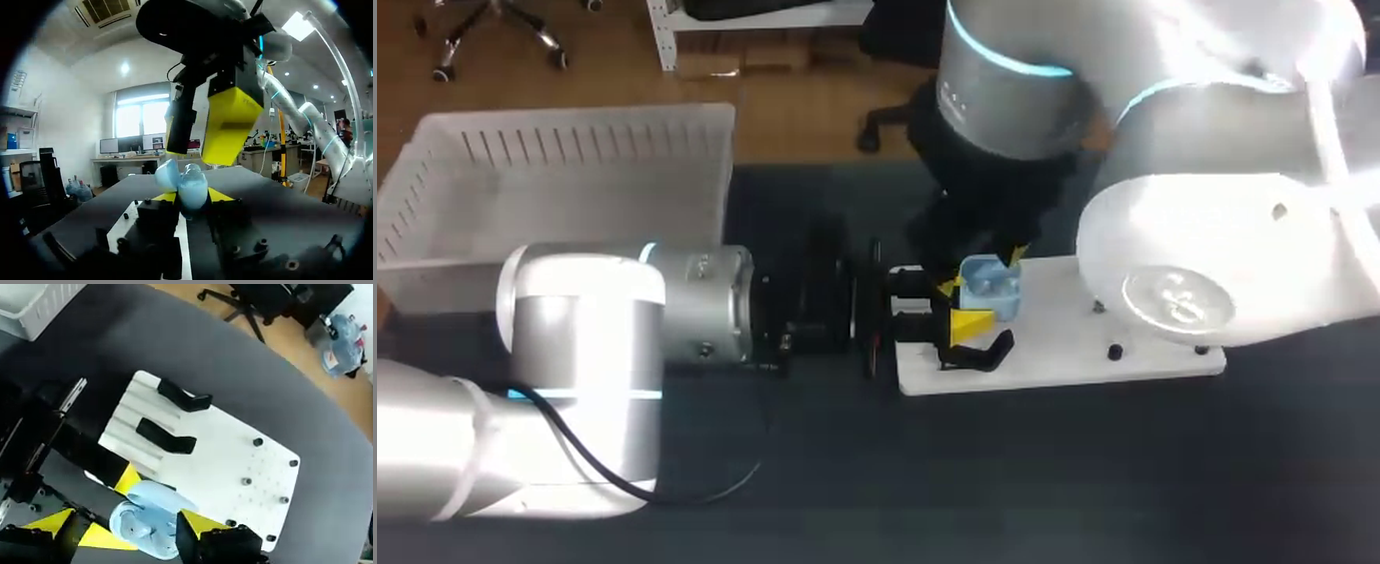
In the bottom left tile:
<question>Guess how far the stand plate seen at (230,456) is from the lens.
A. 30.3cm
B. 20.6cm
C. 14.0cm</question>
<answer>A</answer>
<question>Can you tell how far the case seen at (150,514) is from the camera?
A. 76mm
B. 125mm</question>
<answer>B</answer>
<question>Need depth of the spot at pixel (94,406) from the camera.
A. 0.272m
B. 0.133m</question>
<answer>A</answer>
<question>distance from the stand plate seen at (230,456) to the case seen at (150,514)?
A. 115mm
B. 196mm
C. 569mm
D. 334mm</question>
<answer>B</answer>
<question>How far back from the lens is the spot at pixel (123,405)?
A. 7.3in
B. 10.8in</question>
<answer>B</answer>
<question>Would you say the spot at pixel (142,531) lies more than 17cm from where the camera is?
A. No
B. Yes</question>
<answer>A</answer>
